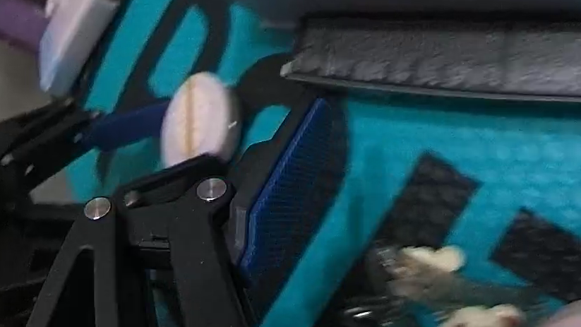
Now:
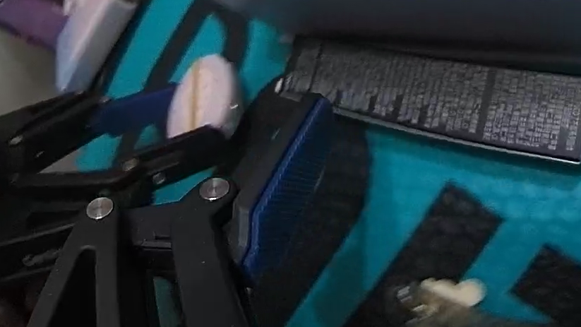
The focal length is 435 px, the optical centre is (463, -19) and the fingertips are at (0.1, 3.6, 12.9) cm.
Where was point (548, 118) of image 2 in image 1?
[517, 80]
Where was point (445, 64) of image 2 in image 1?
[418, 33]
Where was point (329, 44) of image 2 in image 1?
[308, 18]
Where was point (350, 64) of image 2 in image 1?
[328, 33]
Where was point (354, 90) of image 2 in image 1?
[332, 57]
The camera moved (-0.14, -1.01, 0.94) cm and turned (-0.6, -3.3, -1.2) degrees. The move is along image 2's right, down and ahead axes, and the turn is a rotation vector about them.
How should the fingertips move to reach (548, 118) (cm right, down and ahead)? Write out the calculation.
In image 1: (517, 80)
Lens distortion: too large to triangulate
Estimated depth ≈ 12.2 cm
Right of the camera ≈ 2.5 cm
Down from the camera ≈ 4.0 cm
Offset = (right, down, depth) - fingertips = (2.5, 4.0, 12.2) - (0.1, 3.6, 12.9) = (2.4, 0.4, -0.7) cm
Between the fingers? maybe
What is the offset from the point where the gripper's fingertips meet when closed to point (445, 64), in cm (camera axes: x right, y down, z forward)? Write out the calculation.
In image 1: (418, 33)
Lens distortion: small
Corrected for the turn = (418, 33) rotated by (0.6, 3.3, 1.2) degrees = (442, 27)
Parallax in y = 27 - 64 = -37 px
Pixels from centre = 27 - (-19) = 46 px
Depth = (focal length * move down - pixels from centre * move ahead) / parallax = (435 * (-1.01) - 46 * 0.94) / (-37) = (-439.35 - 43.24) / (-37) = -482.59 / (-37) = 13.0 cm
Right of the camera = (x - centre x) * depth / focal length = (445 - 463) * 13.0 / 435 = -0.5 cm
Down from the camera = (y - centre y) * depth / focal length = (64 - (-19)) * 13.0 / 435 = 2.5 cm
Offset = (right, down, depth) - fingertips = (-0.5, 2.5, 13.0) - (0.1, 3.6, 12.9) = (-0.6, -1.1, 0.1) cm
Between the fingers? maybe
